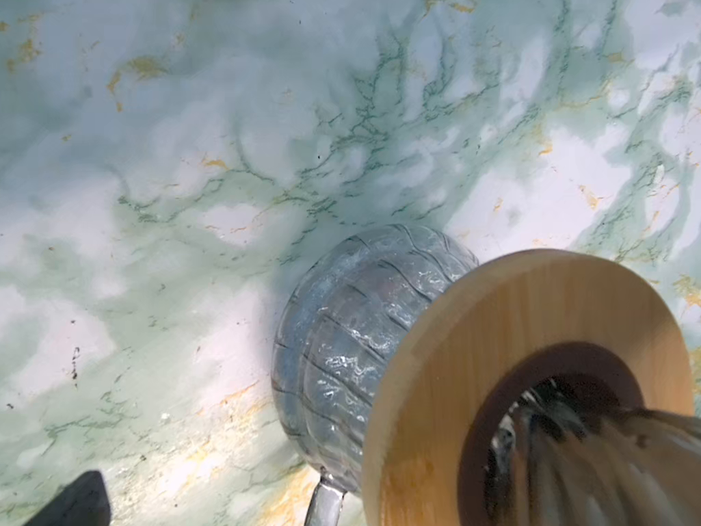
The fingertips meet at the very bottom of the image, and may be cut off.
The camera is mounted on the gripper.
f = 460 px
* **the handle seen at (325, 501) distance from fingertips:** 132 millimeters
